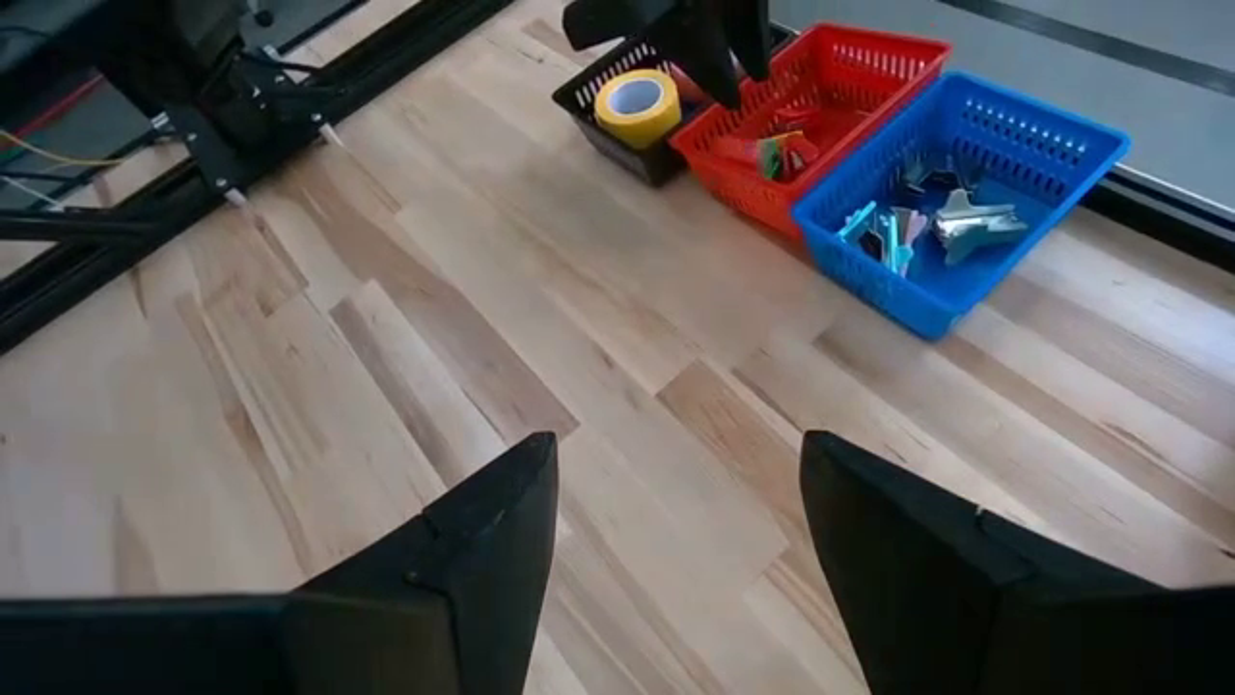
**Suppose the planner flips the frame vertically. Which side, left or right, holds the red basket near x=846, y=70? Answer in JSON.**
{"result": "right"}

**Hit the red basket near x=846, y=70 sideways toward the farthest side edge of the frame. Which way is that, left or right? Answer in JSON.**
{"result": "left"}

